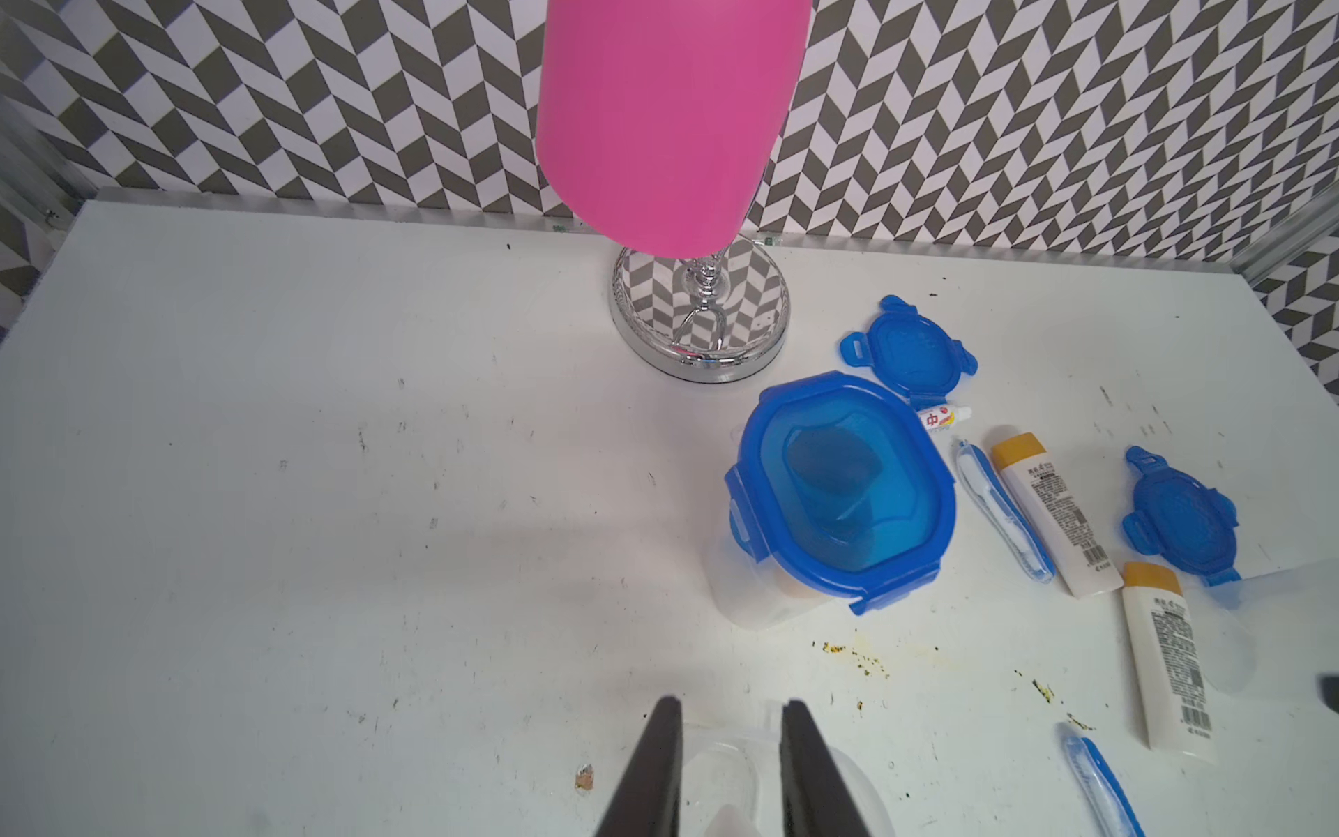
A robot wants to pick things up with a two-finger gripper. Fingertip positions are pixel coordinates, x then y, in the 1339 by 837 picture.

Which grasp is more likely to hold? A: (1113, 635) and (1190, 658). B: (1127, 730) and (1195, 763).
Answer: A

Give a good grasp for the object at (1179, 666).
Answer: [[1103, 622], [1190, 612]]

